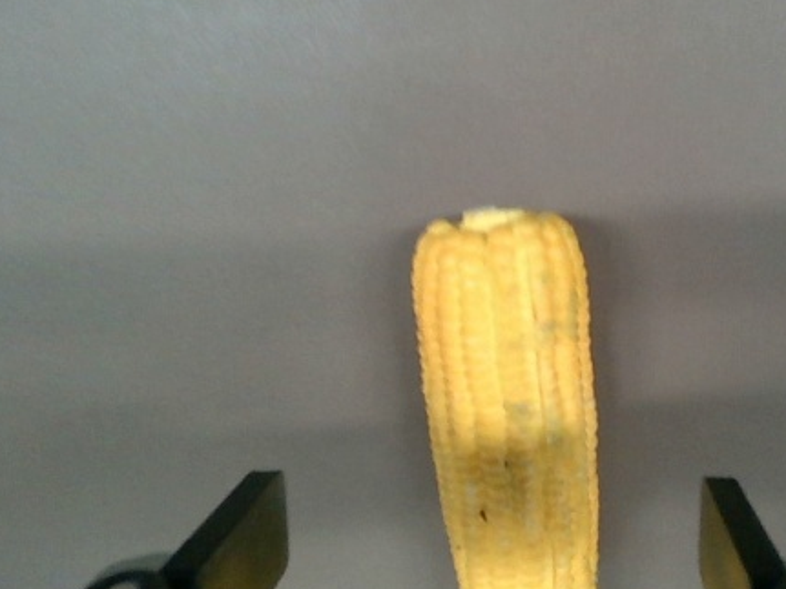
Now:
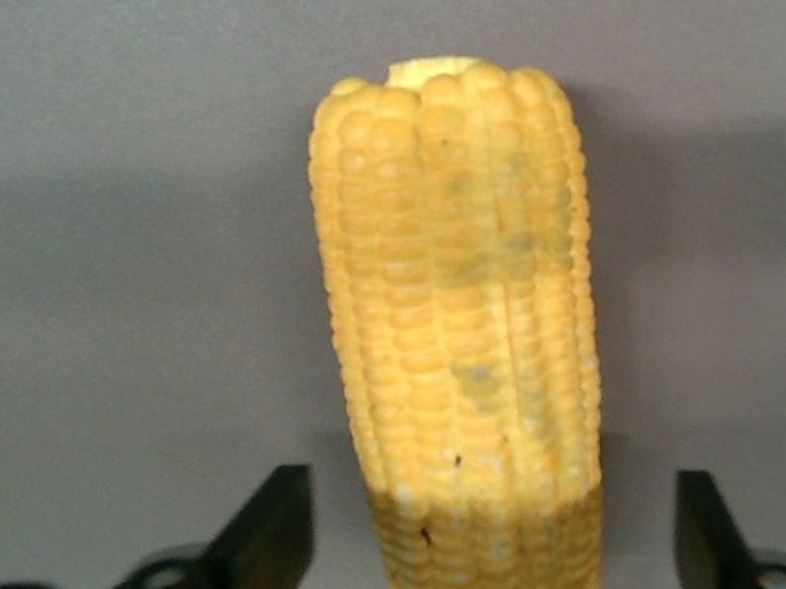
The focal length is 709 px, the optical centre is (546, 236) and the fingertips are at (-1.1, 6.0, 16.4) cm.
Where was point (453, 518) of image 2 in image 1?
[502, 503]
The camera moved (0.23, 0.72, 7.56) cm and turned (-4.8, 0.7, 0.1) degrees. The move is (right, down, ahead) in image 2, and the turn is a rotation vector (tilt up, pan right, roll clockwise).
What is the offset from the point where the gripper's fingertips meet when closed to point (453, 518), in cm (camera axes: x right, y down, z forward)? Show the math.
In image 1: (502, 503)
Lens distortion: small
Without the rotation = (502, 503) rotated by (4.8, -0.7, -0.1) degrees = (495, 437)
Disparity in y = 437 - 518 = -81 px
Pixels from centre = 437 - 236 = 201 px
Depth = (focal length · move down - pixels from centre · move ahead) / disparity = (709 · 0.72 - 201 · 7.56) / (-81) = (510.48 - 1519.56) / (-81) = -1009.08 / (-81) = 12.5 cm
Right of the camera = (x - centre x) · depth / focal length = (453 - 546) · 12.5 / 709 = -1.6 cm
Down from the camera = (y - centre y) · depth / focal length = (518 - 236) · 12.5 / 709 = 5.0 cm
From the fingertips = (right, down, depth) - fingertips = (-1.6, 5.0, 12.5) - (-1.1, 6.0, 16.4) = (-0.5, -1.0, -3.9) cm
Between the fingers? maybe
